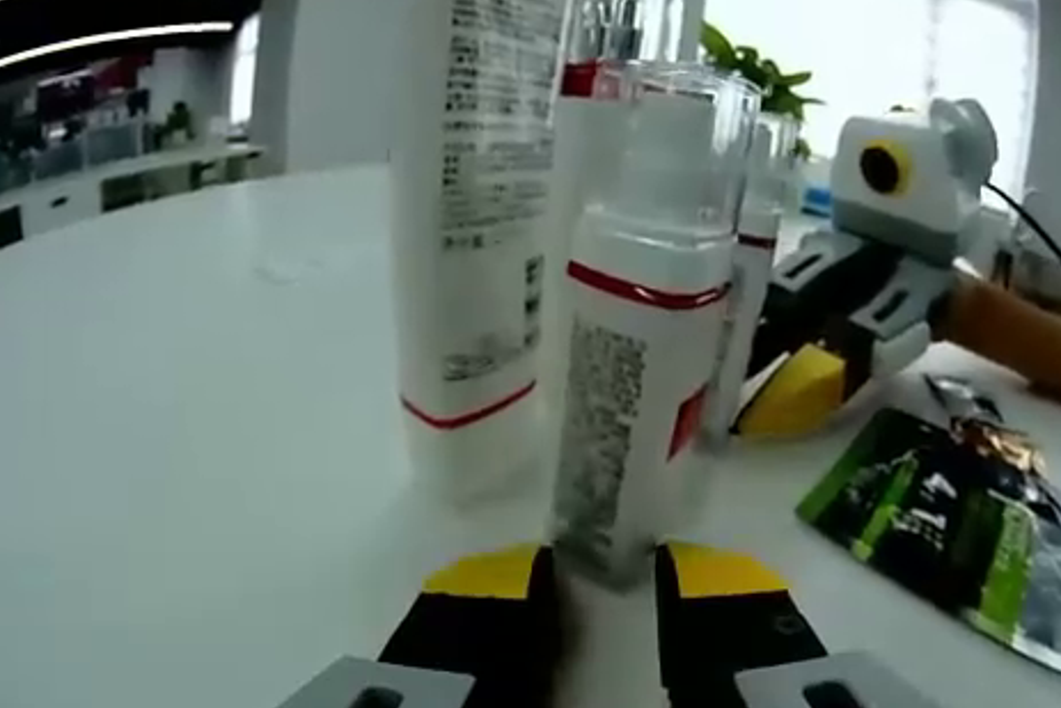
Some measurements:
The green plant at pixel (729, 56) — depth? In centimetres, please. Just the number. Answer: 89.4
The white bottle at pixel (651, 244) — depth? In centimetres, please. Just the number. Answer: 8.1
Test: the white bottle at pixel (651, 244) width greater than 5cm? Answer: No
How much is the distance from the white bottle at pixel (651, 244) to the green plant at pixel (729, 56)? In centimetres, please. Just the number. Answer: 102.5
